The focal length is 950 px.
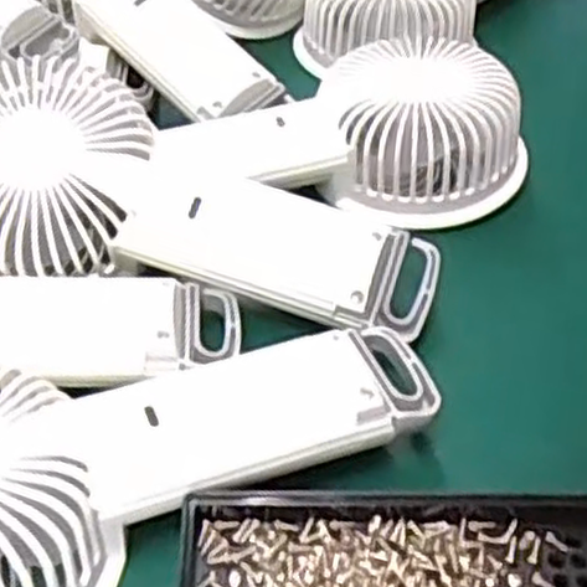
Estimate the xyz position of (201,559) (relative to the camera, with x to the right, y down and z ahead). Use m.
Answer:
(-0.024, 0.070, 0.254)

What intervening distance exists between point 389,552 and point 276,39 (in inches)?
11.81

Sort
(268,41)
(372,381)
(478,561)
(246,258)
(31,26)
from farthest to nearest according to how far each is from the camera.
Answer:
(268,41)
(31,26)
(246,258)
(372,381)
(478,561)

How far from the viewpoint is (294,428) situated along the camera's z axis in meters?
0.272

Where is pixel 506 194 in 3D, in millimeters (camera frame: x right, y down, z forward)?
(84, -39, 375)

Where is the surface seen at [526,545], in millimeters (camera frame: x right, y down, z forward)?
(62, 67, 258)

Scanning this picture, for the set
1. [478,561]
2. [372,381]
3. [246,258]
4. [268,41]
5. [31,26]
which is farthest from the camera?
[268,41]

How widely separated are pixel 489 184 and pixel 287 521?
0.171 metres

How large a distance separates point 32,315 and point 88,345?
22 millimetres

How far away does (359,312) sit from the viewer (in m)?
0.317

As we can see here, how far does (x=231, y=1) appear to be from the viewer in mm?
457

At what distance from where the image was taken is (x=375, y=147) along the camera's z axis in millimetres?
373

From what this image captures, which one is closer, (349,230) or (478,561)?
(478,561)

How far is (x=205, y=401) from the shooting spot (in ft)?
0.899

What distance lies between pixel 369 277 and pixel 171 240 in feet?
0.222

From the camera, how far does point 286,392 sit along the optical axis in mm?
279

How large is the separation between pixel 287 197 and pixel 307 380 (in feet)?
0.252

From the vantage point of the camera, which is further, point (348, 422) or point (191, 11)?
point (191, 11)

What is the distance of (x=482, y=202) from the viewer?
1.221 ft

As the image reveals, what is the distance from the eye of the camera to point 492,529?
26.2 cm

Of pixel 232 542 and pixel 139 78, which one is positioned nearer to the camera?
pixel 232 542

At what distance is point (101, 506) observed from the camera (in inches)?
9.82

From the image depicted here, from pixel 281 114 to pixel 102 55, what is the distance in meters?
0.101
